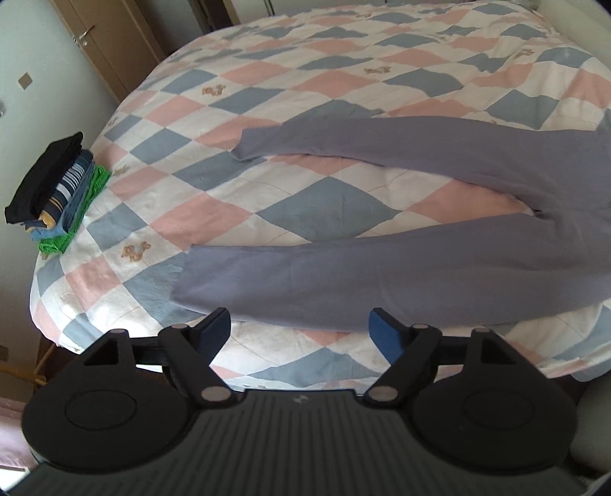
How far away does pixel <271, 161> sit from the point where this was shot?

The camera is 533 mm from pixel <271, 161>.

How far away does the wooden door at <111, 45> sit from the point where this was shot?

The camera is 1359 mm from the wooden door at <111, 45>.

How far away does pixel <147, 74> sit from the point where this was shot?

The camera is 1807 mm from pixel <147, 74>.

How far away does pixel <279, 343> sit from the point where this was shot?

The camera is 354 mm from pixel <279, 343>.

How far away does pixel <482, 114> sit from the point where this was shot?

The camera is 485 mm from pixel <482, 114>.

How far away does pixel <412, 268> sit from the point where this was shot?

The camera is 357 mm from pixel <412, 268>.

